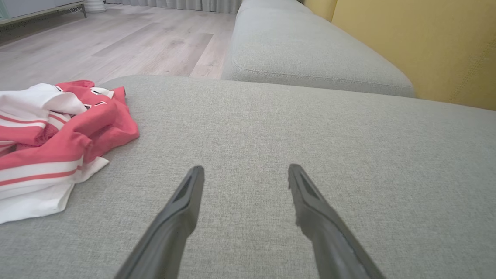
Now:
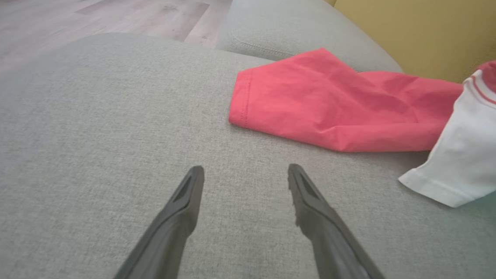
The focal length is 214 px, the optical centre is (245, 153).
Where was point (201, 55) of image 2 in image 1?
[207, 88]
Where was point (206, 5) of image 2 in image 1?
[210, 35]
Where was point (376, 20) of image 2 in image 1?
[373, 30]
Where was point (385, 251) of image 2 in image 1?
[394, 261]
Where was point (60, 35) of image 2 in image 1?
[81, 78]
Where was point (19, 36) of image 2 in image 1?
[44, 82]
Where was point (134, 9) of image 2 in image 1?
[144, 47]
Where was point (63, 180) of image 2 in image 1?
[96, 215]
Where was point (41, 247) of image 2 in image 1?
[81, 275]
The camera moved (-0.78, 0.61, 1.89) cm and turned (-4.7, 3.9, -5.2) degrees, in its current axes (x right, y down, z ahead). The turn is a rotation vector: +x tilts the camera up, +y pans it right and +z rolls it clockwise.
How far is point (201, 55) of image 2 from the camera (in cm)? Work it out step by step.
Match in image 1: (207, 88)
Lens distortion: small
Corrected for the turn = (207, 88) rotated by (4.7, -3.9, 5.2) degrees = (198, 63)
Shift in y = 63 - 55 = 8 px, too small to triangulate
Estimated depth ≈ 32.8 cm
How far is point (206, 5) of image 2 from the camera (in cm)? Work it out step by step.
Match in image 1: (210, 35)
Lens distortion: small
Corrected for the turn = (210, 35) rotated by (4.7, -3.9, 5.2) degrees = (205, 6)
Shift in x = 205 - 206 = -1 px, too small to triangulate
Estimated depth ≈ 194.4 cm
